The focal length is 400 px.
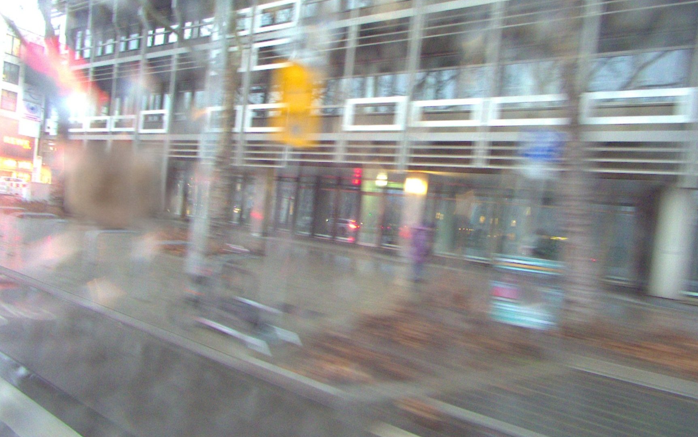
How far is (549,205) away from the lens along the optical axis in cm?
1503

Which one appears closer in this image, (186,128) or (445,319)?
(445,319)

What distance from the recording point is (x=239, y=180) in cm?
445

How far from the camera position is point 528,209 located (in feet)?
51.7

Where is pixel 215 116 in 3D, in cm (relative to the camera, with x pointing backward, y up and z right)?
(-633, 154, -208)

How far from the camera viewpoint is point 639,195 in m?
13.8

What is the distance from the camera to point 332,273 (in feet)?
34.3

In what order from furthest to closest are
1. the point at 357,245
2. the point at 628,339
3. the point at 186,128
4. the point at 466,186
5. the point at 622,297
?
the point at 186,128
the point at 357,245
the point at 466,186
the point at 622,297
the point at 628,339

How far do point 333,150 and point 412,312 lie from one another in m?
10.0

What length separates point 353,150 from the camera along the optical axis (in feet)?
51.4

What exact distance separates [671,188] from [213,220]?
12714mm

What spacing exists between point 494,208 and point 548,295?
49.1 ft

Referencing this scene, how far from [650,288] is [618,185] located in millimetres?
4193

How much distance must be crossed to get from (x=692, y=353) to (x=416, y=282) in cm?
558

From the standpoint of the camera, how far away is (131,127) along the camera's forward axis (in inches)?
909

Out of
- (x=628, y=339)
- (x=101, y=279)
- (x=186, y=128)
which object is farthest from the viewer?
(x=186, y=128)

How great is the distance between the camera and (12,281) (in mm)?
6462

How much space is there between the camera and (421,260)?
10371 mm

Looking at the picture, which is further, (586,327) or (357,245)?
(357,245)

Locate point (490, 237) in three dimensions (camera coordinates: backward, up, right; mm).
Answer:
(-19437, -881, 6881)

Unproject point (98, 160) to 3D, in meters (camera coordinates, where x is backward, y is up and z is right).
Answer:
(-26.11, 3.62, -16.34)

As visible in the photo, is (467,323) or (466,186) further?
(466,186)

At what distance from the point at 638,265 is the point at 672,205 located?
353 centimetres
